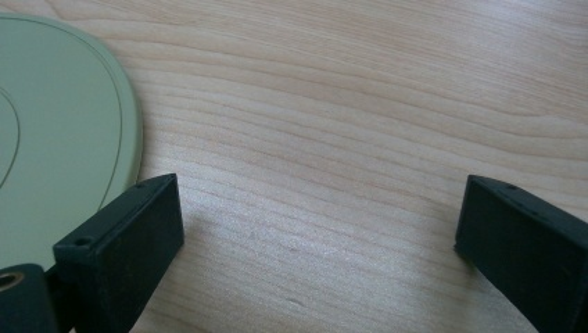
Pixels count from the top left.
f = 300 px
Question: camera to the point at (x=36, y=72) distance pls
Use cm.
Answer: 12.0 cm

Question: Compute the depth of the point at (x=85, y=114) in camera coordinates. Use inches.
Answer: 4.3 in

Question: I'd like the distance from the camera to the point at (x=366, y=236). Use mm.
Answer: 98 mm

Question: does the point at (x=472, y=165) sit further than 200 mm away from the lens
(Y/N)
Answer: N

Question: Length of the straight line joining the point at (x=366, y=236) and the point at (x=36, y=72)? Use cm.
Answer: 14.2 cm

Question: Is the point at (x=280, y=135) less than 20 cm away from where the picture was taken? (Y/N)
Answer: Y

